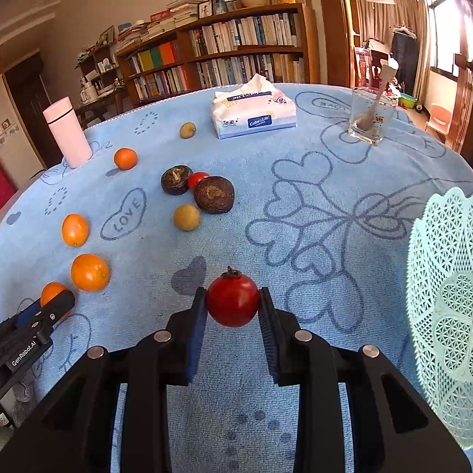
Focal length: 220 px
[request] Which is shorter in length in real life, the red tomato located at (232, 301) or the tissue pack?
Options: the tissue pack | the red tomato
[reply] the red tomato
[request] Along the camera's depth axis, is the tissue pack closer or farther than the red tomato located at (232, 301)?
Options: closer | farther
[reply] farther
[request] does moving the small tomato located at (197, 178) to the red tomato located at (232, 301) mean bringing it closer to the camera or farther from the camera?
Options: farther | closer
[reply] closer
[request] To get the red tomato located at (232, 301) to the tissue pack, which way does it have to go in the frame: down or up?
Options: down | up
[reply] up
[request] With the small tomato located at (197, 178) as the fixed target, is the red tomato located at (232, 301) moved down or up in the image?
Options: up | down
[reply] up
